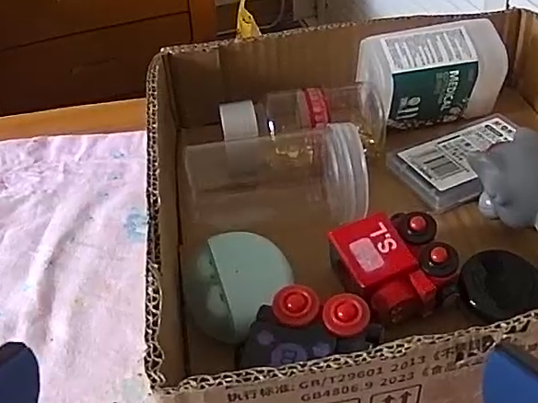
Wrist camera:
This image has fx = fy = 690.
Of left or right, which half of the picture contains the red toy train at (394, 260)? right
Does moving the red toy train to the image centre require increasing its x-coordinate? no
